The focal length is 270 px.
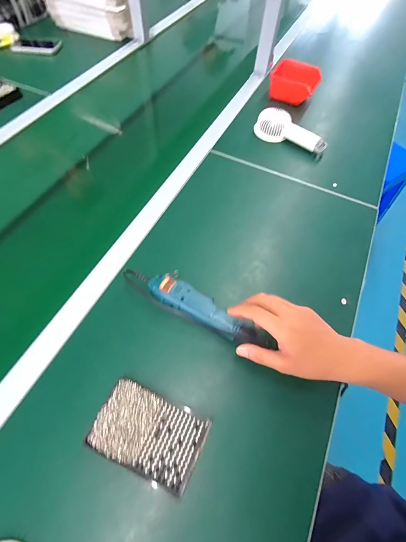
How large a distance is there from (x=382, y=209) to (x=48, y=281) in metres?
1.46

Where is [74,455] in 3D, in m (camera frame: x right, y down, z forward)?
(-0.166, 0.238, 0.344)

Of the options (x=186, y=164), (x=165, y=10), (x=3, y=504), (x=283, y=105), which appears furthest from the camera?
(x=165, y=10)

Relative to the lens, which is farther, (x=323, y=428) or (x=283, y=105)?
(x=283, y=105)

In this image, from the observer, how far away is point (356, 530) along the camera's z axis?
34.9cm

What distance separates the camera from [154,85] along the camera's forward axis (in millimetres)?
1034

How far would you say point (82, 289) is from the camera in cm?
46.1

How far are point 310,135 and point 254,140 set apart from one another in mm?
130

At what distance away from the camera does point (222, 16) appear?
1915mm

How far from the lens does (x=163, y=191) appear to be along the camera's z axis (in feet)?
1.90

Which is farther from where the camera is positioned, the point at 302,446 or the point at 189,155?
the point at 189,155

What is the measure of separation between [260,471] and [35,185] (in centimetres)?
114.5

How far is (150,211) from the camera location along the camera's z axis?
1.781ft

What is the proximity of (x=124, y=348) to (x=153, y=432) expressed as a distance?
128 millimetres

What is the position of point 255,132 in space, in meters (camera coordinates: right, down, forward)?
(0.133, -0.347, 0.671)

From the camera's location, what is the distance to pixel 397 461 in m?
0.91

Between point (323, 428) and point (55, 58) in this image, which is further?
point (55, 58)

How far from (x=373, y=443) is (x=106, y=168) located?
1.40m

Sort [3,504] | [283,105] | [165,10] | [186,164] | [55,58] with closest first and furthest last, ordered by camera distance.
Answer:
[3,504]
[186,164]
[283,105]
[55,58]
[165,10]

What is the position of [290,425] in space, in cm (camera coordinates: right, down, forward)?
(12.3, 21.7, 37.6)

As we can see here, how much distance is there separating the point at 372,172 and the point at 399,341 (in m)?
0.70

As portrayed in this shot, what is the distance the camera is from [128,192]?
1.01 m

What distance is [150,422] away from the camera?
1.125 feet
